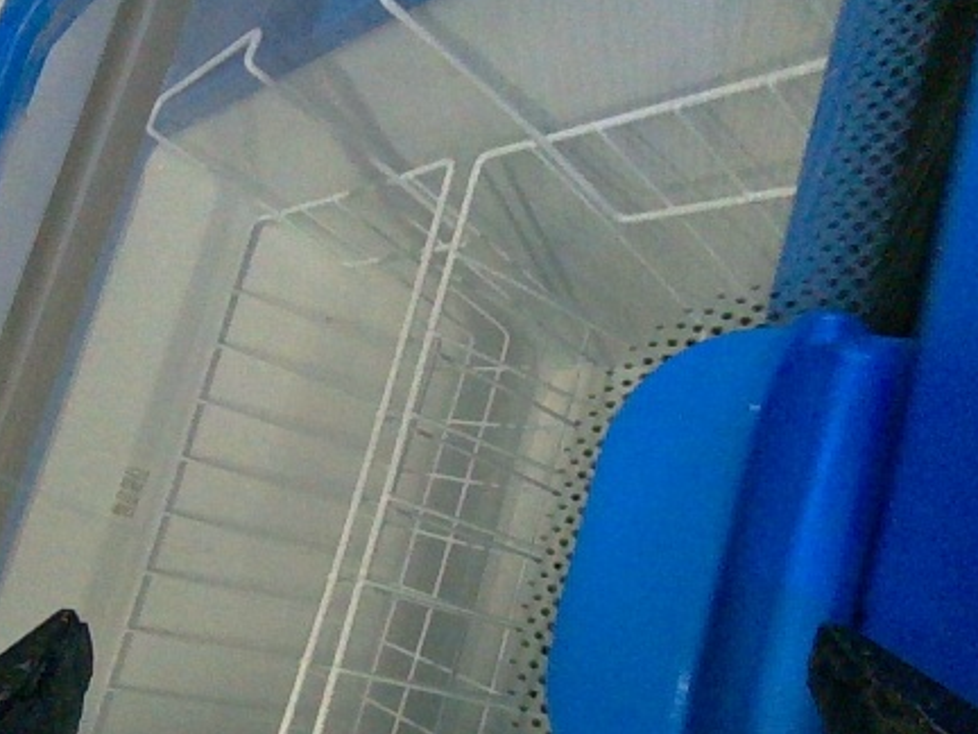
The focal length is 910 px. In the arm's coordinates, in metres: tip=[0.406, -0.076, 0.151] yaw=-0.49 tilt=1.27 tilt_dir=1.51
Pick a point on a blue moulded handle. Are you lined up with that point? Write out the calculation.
Blue moulded handle: at (707, 603)
Spot straight below the gripper: (626, 699)
Gap right in the image ≈ 0.015 m
Gap up in the image ≈ 0.009 m
Image right, in the arm's axes = (cos(yaw), sin(yaw)) = (cos(-0.49), sin(-0.49)) = (0.882, -0.471)
Image up, in the arm's axes = (-sin(yaw), cos(yaw)) = (0.471, 0.882)
Move = gap right * image right + gap up * image up = 0.015 * (0.882, -0.471) + 0.009 * (0.471, 0.882) = (0.017, 0.001) m
Target = tip + move = (0.406, -0.076) + (0.017, 0.001) = (0.423, -0.075) m
Distance to move = sqrt(0.017^2 + 0.001^2) = 0.017 m
Lined up (within 0.02 m)? 0.017 < 0.02, so yes
